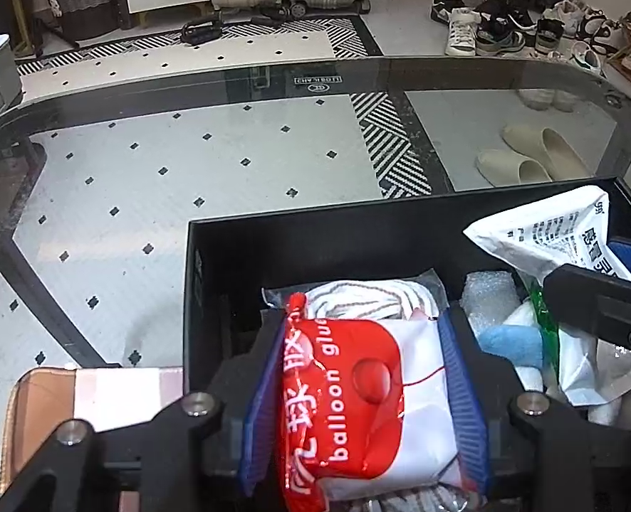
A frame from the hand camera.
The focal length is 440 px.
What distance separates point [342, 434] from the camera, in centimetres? Approximately 8.9 centimetres
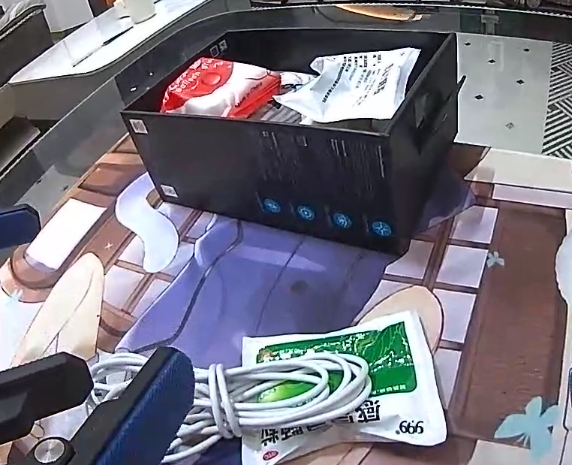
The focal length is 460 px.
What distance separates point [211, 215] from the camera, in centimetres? Approximately 29.2 centimetres
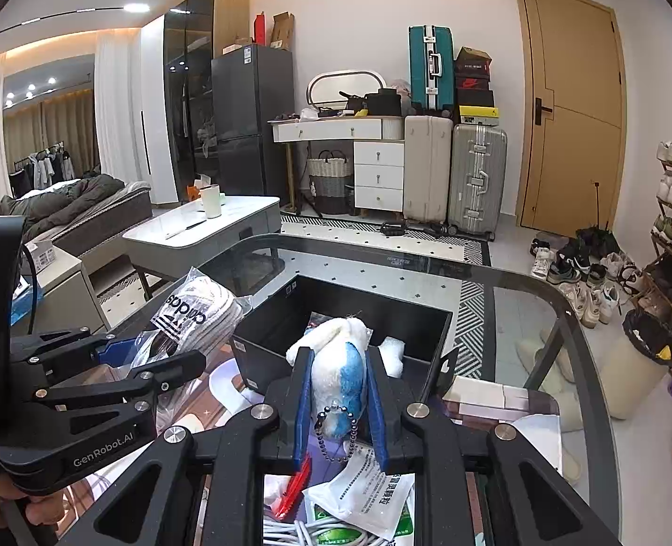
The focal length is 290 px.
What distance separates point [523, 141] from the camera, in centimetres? Approximately 165.7 centimetres
